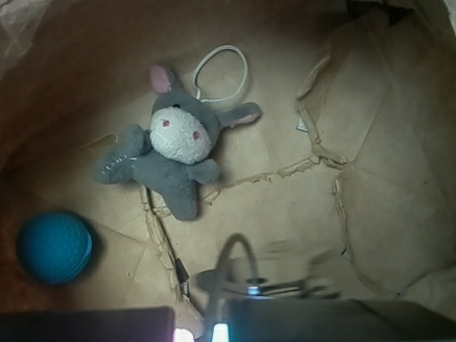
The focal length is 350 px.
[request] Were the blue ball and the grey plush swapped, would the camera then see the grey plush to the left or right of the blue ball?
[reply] left
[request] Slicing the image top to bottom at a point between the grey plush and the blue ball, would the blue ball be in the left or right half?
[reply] left
